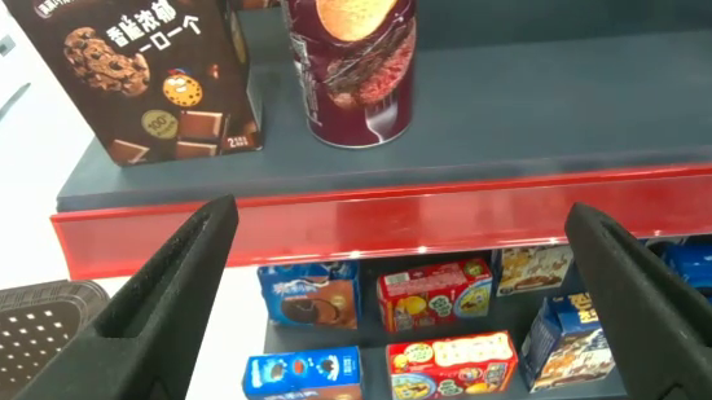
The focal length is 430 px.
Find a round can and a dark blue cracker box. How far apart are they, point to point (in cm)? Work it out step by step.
Round can: pixel (351, 34), depth ≈ 20.1 cm
Dark blue cracker box: pixel (303, 383), depth ≈ 49.3 cm
Gap in the image plane ≈ 27.5 cm
Depth gap = 49.3 - 20.1 = 29.2 cm
Total distance = √(gap in the image plane² + depth gap²) = √(27.5² + 29.2²) = 40.1 cm
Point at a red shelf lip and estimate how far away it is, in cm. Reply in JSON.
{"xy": [676, 200], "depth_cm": 23.6}
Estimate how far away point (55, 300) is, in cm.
26.0
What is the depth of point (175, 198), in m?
0.240
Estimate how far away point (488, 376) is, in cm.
52.5
